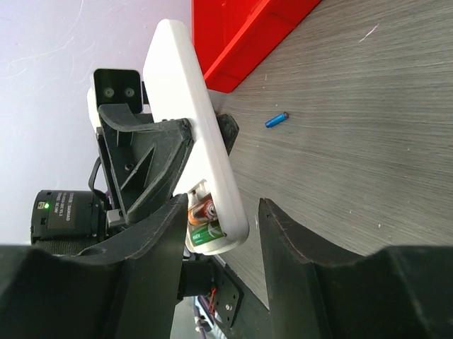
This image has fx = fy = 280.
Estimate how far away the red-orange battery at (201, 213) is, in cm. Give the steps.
Physical size ≈ 1.1 cm
Endpoints: (198, 202), (204, 223)
Size in pixels = √((204 − 198)² + (223 − 202)²) = 22 px
Depth = focal length × physical size / size in pixels = 280 × 1.1 / 22 = 14.0 cm
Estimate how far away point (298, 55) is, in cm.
40.6
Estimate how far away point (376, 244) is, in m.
0.27
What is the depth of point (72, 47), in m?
0.57
